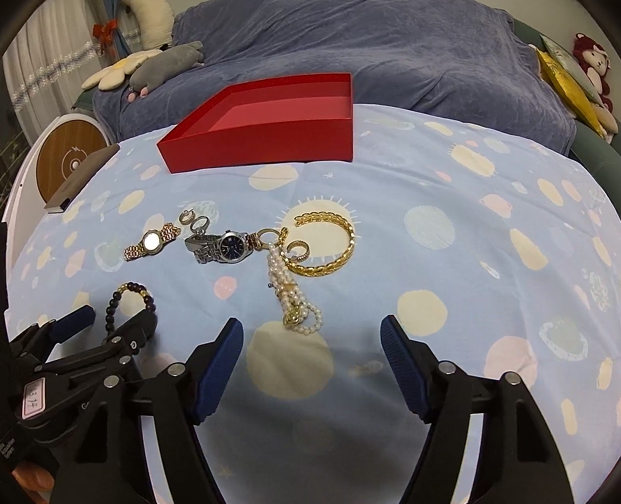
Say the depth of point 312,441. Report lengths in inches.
4.1 inches
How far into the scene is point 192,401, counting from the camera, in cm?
6.2 centimeters
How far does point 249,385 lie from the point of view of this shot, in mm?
125 millimeters
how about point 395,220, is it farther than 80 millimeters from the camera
Yes
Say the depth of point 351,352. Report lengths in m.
0.134 meters
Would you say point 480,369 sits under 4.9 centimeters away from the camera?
No
